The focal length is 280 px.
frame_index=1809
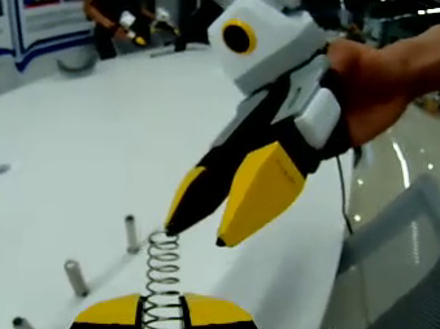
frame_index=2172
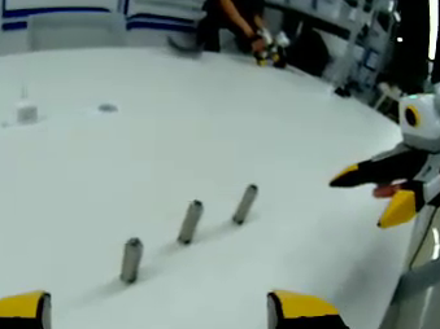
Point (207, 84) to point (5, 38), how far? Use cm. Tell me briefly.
Roughly 168.4cm.

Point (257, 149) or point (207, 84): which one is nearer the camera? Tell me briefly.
Point (257, 149), by the look of it.

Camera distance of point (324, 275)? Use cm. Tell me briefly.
31.6cm from the camera.

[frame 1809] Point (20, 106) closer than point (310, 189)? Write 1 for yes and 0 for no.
0

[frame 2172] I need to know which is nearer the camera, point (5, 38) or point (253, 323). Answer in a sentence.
It's point (253, 323).

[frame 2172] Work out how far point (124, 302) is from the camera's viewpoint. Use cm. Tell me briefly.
21.5cm.

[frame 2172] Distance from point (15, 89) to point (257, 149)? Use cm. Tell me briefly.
About 56.1cm.

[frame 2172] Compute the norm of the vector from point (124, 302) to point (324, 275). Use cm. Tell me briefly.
Close to 24.2cm.

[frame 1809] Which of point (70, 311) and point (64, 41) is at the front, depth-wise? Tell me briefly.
Point (70, 311), it seems.

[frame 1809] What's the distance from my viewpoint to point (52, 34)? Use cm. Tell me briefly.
187.8cm or so.

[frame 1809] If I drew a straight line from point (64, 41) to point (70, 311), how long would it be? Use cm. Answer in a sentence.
My estimate is 251.1cm.

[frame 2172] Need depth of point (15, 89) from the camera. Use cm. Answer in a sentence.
It's 49.3cm away.

